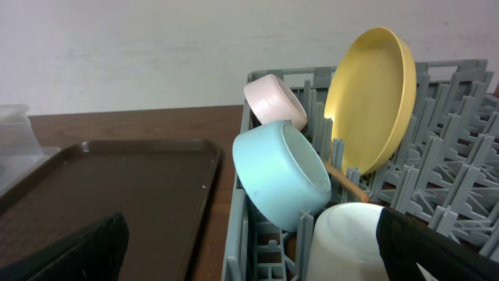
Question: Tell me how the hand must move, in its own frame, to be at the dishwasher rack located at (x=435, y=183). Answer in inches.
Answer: 9.6 inches right, 4.5 inches down, 8.0 inches forward

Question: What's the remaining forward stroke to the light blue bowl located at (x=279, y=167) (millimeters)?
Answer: 120 millimeters

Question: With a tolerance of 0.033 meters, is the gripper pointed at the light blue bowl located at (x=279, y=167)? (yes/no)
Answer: No

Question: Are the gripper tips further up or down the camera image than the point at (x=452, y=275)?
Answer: Up

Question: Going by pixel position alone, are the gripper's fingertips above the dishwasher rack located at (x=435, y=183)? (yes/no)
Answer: No

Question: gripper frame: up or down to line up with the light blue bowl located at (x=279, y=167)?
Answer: Down

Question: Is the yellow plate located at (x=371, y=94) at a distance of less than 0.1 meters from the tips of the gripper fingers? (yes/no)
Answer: No

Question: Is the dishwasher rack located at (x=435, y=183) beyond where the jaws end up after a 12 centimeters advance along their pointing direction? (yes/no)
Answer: Yes

